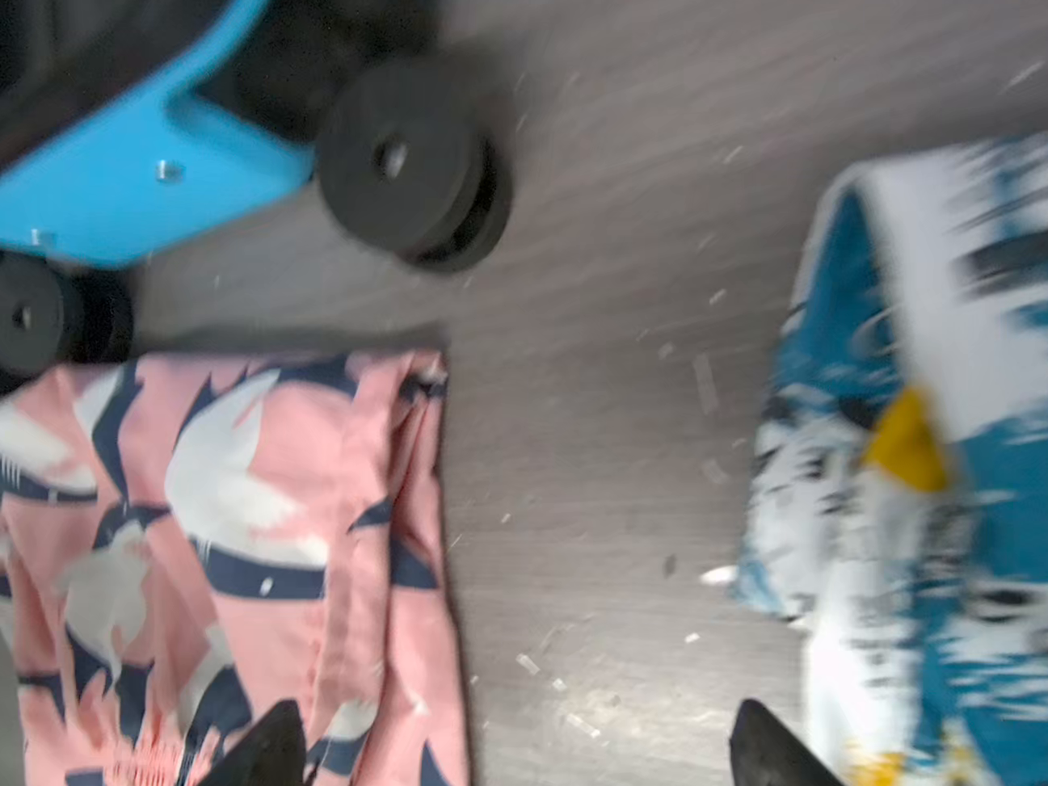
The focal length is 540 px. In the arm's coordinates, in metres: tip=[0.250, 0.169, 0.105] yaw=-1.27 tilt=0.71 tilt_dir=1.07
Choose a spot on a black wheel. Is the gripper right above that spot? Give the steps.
Black wheel: pixel (29, 298)
Going straight down, the gripper lands at: (669, 582)
Offset right in the picture ≈ -0.325 m
Offset up in the picture ≈ 0.112 m
Picture right, in the arm's axes = (cos(yaw), sin(yaw)) = (cos(-1.27), sin(-1.27)) = (0.296, -0.955)
Picture up, in the arm's axes = (-sin(yaw), cos(yaw)) = (0.955, 0.296)
Move = offset right × picture right + offset up × picture up = -0.325 × (0.296, -0.955) + 0.112 × (0.955, 0.296) = (0.011, 0.344) m
New position = tip + move = (0.250, 0.169) + (0.011, 0.344) = (0.261, 0.513) m
Length of the move = √(0.011² + 0.344²) = 0.344 m
Lined up (within 0.02 m)? 0.344 ≥ 0.02, so no
